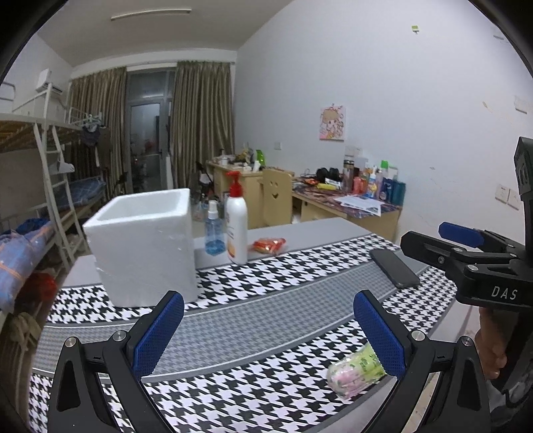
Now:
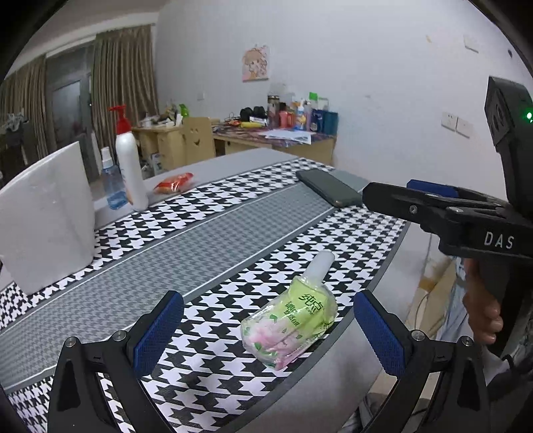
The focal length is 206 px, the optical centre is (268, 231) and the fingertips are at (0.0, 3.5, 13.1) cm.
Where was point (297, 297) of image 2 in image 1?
[368, 355]
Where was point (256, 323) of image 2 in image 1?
[341, 368]
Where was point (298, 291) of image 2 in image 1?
[369, 352]
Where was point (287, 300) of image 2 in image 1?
[362, 356]
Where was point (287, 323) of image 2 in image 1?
[360, 370]
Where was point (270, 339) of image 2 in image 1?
[347, 379]
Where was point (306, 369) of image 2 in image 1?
[361, 401]
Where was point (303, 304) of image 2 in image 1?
[371, 360]
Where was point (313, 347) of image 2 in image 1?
[369, 388]
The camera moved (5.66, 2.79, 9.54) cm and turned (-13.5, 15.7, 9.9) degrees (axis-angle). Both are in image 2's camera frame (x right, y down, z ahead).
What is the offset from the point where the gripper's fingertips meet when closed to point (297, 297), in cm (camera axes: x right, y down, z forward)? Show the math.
In image 1: (368, 355)
Lens distortion: too large to triangulate
Depth by eye ≈ 15.0 cm
Right of the camera ≈ 2.2 cm
Down from the camera ≈ 5.0 cm
From the fingertips = (right, down, depth) - fingertips = (2.2, 5.0, 15.0) - (0.0, 3.5, 13.1) = (2.2, 1.5, 1.9) cm
Between the fingers? no
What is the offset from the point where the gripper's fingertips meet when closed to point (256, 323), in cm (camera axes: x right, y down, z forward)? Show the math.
In image 1: (341, 368)
Lens distortion: too large to triangulate
Depth by eye ≈ 14.2 cm
Right of the camera ≈ -0.9 cm
Down from the camera ≈ 6.8 cm
From the fingertips = (right, down, depth) - fingertips = (-0.9, 6.8, 14.2) - (0.0, 3.5, 13.1) = (-0.9, 3.3, 1.1) cm
Between the fingers? no
